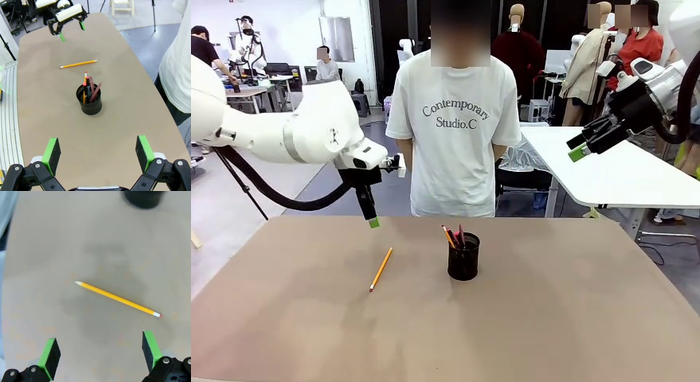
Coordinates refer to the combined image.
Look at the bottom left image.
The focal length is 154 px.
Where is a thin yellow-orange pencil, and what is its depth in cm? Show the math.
Position in the image: (118, 299)
Edges: (75, 281), (161, 316)
Span in pixels = √((161 − 75)² + (316 − 281)²) = 93 px
Real span ≈ 18.7 cm
Distance = focal length × real span ÷ span in pixels = 154 × 18.7 ÷ 93 = 31.0 cm
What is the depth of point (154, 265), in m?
0.277
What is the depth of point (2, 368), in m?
1.684
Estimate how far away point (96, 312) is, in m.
0.311
